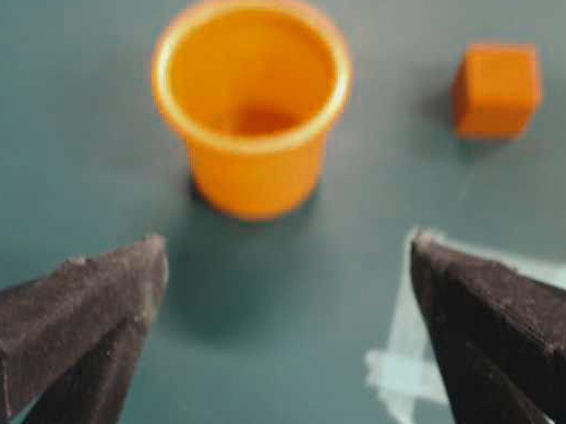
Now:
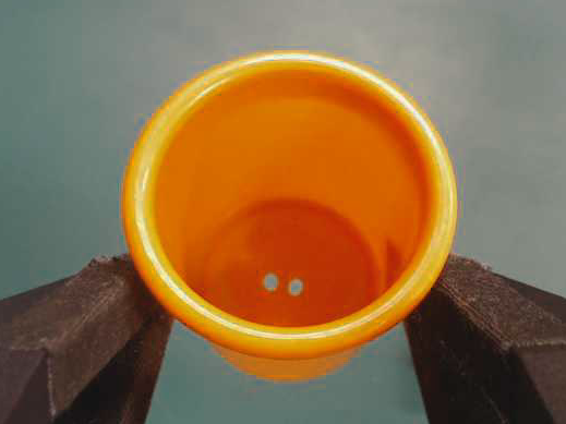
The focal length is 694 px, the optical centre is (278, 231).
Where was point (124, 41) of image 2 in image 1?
out of view
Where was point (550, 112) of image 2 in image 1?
out of view
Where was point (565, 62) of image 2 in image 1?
out of view
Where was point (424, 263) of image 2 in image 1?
moved
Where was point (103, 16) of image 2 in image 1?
out of view
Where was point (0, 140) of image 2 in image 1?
out of view
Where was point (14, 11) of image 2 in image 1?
out of view
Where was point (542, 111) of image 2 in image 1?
out of view
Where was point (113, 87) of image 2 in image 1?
out of view
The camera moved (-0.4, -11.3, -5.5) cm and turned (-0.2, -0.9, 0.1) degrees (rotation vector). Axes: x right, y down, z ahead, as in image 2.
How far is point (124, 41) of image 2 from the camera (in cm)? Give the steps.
In image 1: out of view, so can't triangulate
Depth ≈ 40.8 cm
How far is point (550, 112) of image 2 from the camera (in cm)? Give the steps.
In image 1: out of view, so can't triangulate
Depth ≈ 38.5 cm
